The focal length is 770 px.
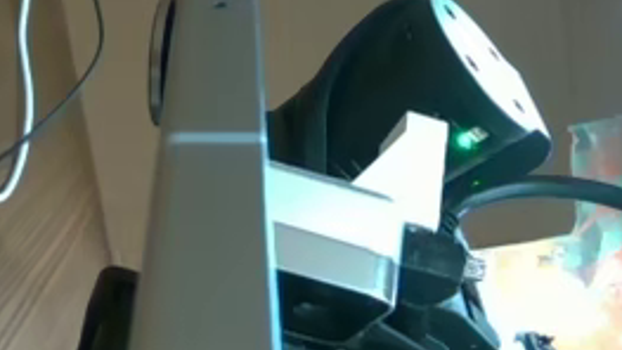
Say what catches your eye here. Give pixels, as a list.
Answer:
- phone [216, 273]

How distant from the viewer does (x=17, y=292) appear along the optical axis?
2.385 feet

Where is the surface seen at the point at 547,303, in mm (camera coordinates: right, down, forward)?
(790, 431, 2756)

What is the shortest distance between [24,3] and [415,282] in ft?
2.506

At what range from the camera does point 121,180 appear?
105.2 cm

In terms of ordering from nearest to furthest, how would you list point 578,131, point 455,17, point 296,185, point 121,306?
point 296,185 → point 121,306 → point 455,17 → point 578,131

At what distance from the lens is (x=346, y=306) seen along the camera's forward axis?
6.41 inches

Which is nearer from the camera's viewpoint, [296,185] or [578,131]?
[296,185]

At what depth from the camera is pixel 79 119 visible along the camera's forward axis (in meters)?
0.986

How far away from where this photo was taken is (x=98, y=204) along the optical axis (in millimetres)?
1037

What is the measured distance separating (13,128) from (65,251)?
0.187m

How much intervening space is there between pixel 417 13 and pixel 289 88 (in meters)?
0.779

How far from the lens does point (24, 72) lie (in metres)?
0.802

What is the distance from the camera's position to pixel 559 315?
2773 millimetres

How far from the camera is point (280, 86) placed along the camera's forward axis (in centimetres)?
101.9

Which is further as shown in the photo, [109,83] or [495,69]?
[109,83]

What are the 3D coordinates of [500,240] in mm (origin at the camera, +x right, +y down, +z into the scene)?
(259, 88, 1121)

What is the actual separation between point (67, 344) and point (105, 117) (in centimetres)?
31.6
